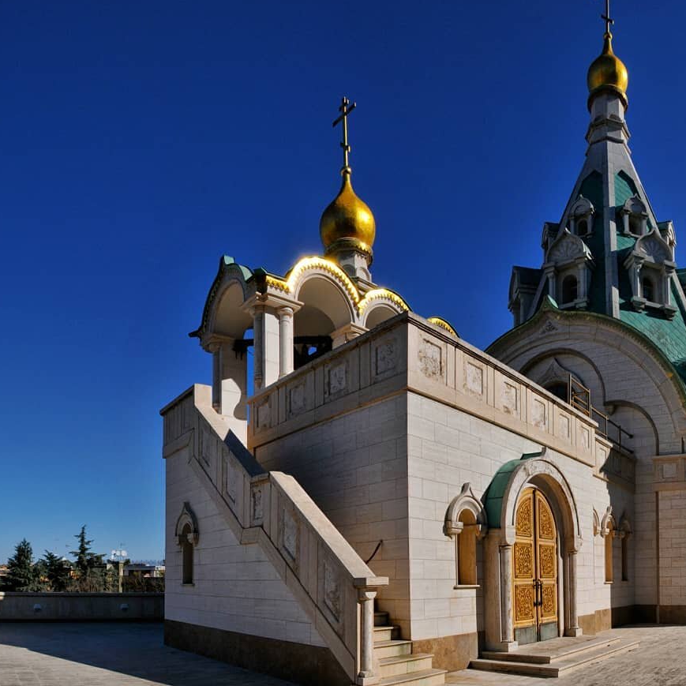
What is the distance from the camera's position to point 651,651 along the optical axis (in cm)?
1263

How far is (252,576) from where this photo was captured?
35.1 feet

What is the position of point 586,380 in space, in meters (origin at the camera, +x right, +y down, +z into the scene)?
(6.54, 1.00, 20.89)

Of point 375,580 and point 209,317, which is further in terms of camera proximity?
point 209,317

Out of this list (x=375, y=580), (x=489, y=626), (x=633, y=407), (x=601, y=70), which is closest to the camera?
(x=375, y=580)

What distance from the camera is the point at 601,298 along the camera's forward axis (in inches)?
886

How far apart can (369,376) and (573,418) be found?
6.09 metres

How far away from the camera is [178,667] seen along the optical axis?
428 inches

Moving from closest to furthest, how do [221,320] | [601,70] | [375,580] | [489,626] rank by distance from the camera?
[375,580] < [489,626] < [221,320] < [601,70]

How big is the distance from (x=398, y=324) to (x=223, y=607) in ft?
16.7

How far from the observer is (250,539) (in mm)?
10662

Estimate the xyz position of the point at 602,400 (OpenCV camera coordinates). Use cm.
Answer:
(681, 151, 2038)

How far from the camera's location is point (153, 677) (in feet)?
32.5

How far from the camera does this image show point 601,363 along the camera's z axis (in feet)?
67.8

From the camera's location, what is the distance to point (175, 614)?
1373cm

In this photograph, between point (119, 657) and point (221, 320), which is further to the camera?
point (221, 320)

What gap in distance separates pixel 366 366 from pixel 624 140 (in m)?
19.3

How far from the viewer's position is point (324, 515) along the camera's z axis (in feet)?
34.4

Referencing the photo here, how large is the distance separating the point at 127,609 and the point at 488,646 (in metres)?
11.3

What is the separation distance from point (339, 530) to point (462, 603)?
6.36 feet

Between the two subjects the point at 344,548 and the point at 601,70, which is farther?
the point at 601,70

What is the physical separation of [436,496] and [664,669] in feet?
13.0

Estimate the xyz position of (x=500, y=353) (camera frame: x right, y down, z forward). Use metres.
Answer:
(4.54, 0.30, 22.42)
